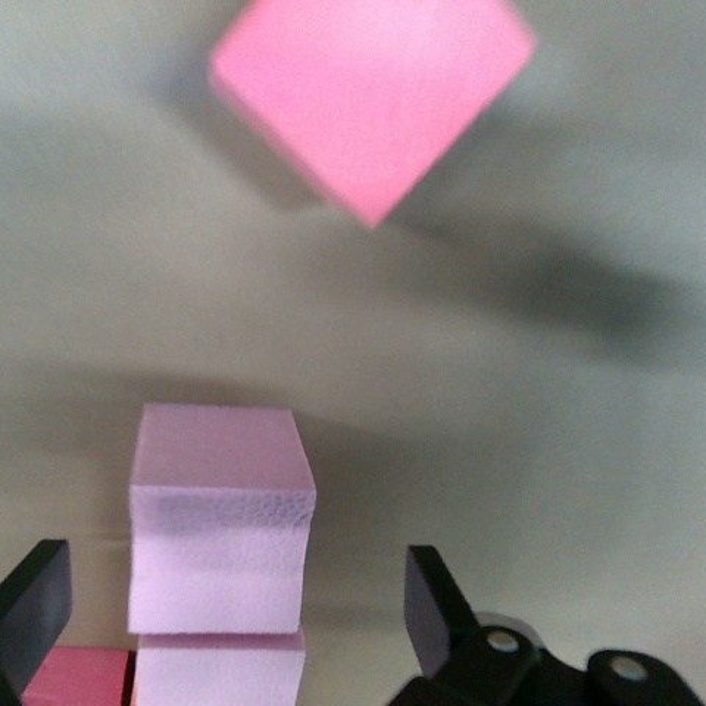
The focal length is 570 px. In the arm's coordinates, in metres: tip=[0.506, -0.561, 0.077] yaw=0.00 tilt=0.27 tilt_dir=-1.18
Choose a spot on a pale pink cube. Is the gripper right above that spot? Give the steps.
Pale pink cube: pixel (222, 515)
Spot straight below the gripper: (236, 536)
Offset right in the image ≈ -0.004 m
Offset up in the image ≈ 0.008 m
Image right, in the arm's axes = (cos(yaw), sin(yaw)) = (cos(0.00), sin(0.00)) = (1.000, 0.000)
Image up, in the arm's axes = (-sin(yaw), cos(yaw)) = (0.000, 1.000)
Move = offset right × image right + offset up × image up = -0.004 × (1.000, 0.000) + 0.008 × (0.000, 1.000) = (-0.004, 0.008) m
Target = tip + move = (0.506, -0.561) + (-0.004, 0.008) = (0.502, -0.553) m
Distance to move = √((-0.004)² + 0.008²) = 0.009 m
Lined up (within 0.02 m)? 0.009 < 0.02, so yes
